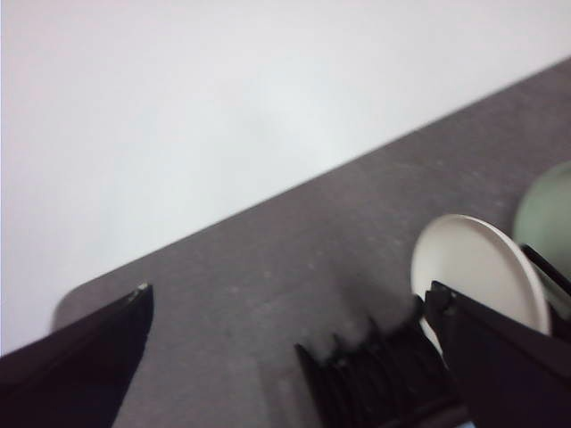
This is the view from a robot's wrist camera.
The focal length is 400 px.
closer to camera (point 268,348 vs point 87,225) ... Point 268,348.
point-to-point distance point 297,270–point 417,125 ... 0.434m.
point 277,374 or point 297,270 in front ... Point 277,374.
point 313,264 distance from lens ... 0.715m.
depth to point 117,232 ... 0.830m.
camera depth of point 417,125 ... 0.891m.
